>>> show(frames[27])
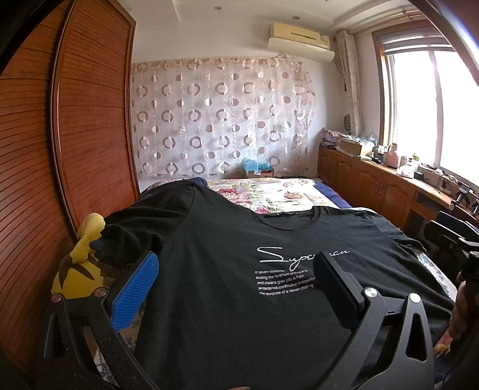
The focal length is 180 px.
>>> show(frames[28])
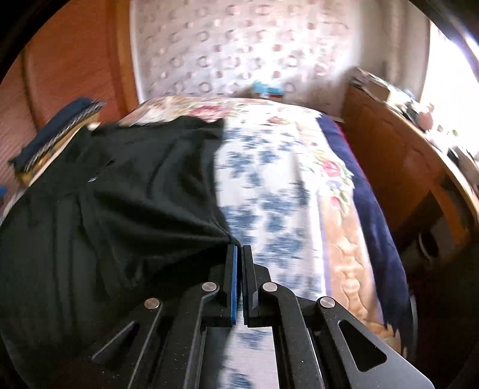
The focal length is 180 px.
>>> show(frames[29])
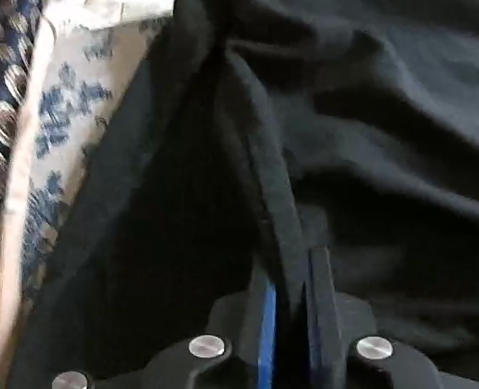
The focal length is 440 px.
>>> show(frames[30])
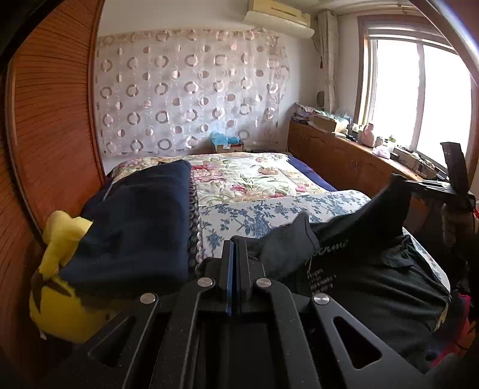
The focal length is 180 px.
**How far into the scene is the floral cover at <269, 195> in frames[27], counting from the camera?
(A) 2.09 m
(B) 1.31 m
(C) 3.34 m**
B

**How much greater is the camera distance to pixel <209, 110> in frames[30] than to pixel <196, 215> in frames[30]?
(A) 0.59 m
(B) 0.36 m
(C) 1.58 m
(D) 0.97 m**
C

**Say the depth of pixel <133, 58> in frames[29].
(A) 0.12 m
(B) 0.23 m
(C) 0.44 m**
B

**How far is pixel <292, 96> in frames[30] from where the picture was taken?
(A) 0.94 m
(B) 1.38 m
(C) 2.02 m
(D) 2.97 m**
C

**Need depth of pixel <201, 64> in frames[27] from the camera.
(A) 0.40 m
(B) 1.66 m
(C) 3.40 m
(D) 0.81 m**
B

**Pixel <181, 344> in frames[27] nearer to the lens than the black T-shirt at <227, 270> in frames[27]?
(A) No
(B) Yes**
B

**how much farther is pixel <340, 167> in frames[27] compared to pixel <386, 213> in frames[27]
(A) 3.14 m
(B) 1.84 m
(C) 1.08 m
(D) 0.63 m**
D

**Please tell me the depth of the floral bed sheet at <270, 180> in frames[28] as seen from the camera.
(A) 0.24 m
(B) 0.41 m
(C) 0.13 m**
A

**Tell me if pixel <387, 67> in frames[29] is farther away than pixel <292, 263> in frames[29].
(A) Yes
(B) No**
A

